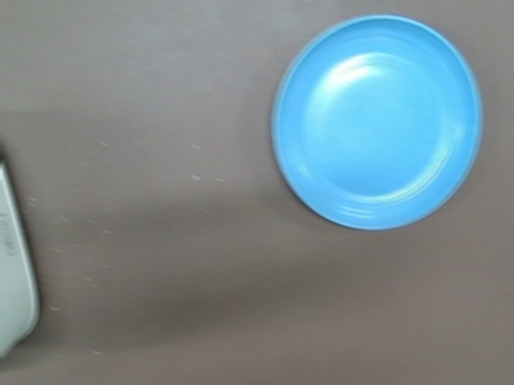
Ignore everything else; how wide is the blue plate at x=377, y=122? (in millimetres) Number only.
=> 199
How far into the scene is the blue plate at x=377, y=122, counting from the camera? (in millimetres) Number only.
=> 503
